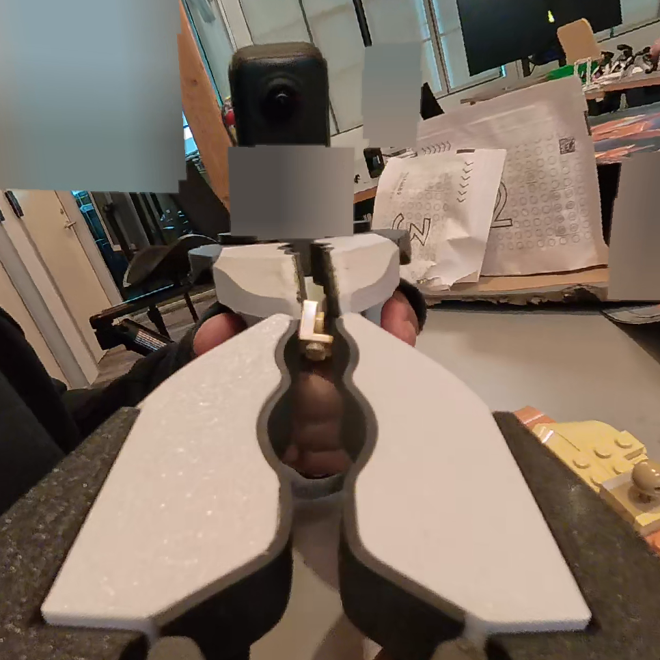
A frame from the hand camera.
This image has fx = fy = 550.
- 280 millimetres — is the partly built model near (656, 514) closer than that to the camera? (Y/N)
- Y.
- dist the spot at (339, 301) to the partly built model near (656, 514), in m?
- 0.106 metres.
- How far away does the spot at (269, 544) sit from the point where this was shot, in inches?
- 2.8 inches.
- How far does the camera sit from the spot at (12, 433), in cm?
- 24.6 centimetres.
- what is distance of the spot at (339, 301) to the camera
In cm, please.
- 14.8 centimetres.
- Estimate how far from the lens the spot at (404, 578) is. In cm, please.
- 6.7 centimetres.
